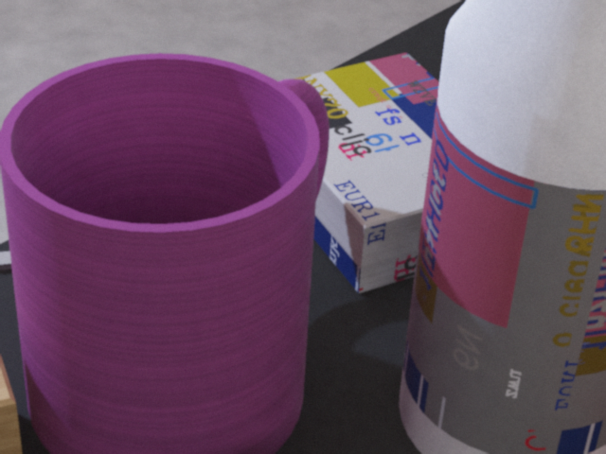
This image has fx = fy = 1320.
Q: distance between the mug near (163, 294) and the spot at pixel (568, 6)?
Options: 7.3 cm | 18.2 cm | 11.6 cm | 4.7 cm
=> 11.6 cm
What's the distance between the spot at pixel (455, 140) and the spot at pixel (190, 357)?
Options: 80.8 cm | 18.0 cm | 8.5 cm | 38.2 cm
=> 8.5 cm
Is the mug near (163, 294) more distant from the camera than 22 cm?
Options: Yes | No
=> Yes
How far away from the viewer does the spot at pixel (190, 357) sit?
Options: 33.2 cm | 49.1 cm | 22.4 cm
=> 33.2 cm
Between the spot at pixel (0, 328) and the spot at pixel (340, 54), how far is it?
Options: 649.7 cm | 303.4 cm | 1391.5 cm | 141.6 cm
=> 141.6 cm
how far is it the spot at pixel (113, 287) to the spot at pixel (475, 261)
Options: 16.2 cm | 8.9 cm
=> 8.9 cm
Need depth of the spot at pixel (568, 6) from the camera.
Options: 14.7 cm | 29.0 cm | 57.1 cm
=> 29.0 cm
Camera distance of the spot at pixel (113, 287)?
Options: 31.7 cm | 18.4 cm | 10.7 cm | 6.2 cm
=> 31.7 cm
